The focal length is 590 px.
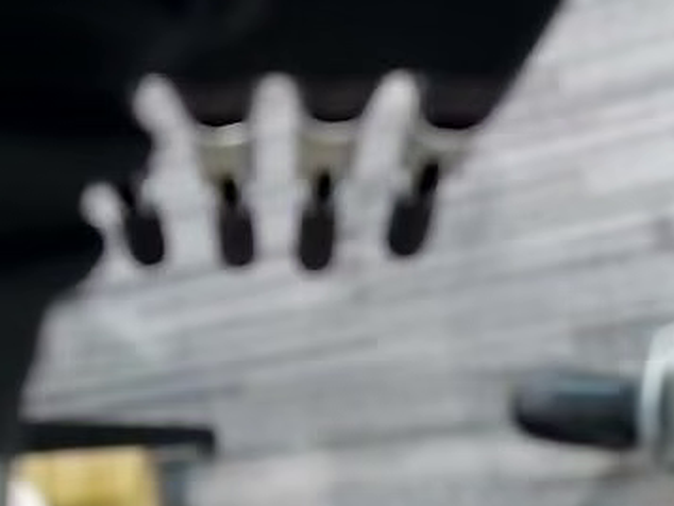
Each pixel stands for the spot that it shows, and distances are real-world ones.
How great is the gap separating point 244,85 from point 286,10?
0.029 m

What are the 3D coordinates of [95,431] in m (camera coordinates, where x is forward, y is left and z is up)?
(0.388, 0.167, -0.122)

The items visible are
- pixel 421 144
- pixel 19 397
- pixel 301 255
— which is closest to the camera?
pixel 19 397

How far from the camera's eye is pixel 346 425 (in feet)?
1.829

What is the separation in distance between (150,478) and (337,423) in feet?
0.603

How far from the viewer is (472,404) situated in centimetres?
54.7

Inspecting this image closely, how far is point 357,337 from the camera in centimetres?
58.4

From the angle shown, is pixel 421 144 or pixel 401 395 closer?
pixel 421 144

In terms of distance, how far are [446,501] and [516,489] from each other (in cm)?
6.1

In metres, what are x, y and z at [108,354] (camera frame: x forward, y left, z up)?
(0.619, 0.247, -0.107)

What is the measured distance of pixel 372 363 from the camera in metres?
0.573

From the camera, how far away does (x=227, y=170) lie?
15.5cm

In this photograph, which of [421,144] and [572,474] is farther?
[572,474]

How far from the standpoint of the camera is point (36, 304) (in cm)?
7.5

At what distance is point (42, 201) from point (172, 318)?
0.575 m

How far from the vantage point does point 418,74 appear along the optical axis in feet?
0.413

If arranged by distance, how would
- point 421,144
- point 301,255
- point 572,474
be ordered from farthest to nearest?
point 572,474 → point 301,255 → point 421,144

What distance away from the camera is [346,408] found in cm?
56.3

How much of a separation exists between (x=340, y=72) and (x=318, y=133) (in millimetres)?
29

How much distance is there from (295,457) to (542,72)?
17.43 inches

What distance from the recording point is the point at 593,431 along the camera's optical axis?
502mm

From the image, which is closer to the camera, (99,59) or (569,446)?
(99,59)

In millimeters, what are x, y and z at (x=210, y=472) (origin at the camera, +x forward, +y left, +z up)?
(561, 126, -218)
